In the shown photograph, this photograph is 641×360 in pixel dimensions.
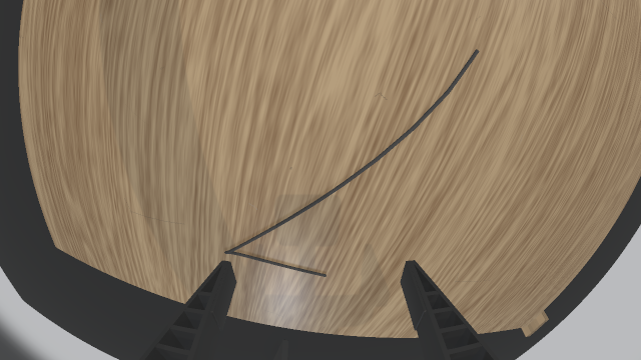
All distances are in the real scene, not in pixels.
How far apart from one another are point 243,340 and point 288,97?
2.279 meters

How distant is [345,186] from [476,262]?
21.0 cm

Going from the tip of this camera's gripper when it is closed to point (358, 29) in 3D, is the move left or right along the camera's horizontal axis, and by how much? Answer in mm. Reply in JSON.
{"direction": "right", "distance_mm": 27}

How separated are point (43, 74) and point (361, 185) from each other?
0.354m

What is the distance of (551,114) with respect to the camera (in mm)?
189

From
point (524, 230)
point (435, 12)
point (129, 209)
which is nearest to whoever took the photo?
point (435, 12)

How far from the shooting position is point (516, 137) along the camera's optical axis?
0.202 m

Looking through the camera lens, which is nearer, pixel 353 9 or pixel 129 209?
pixel 353 9

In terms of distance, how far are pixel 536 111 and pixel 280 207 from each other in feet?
0.861

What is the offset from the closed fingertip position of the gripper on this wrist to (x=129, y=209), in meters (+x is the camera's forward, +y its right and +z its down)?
(0.096, -0.204, -0.019)

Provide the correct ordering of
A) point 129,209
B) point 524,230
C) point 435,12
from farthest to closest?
point 524,230 > point 129,209 > point 435,12

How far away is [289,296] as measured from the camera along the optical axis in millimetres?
296

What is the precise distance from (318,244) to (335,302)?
10.4cm

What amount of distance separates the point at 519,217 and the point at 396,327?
0.775 feet

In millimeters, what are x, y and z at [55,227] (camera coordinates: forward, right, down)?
(248, -397, 71)

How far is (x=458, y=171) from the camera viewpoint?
0.218m

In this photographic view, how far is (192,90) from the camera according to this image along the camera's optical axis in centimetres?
17.9

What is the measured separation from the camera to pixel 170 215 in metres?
0.235

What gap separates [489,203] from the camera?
0.780 feet

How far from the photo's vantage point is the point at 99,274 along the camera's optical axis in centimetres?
152.1

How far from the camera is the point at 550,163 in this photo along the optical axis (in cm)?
21.6

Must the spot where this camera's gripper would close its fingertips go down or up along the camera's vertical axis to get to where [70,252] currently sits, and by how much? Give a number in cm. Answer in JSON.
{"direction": "down", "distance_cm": 6.3}

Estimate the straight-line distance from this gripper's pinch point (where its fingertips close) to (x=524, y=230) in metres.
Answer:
0.289

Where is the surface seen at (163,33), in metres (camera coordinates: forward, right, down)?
(0.155, -0.119, -0.112)

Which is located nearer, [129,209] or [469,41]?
[469,41]

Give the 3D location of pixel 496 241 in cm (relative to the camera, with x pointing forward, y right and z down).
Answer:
(26.6, 21.4, 7.5)
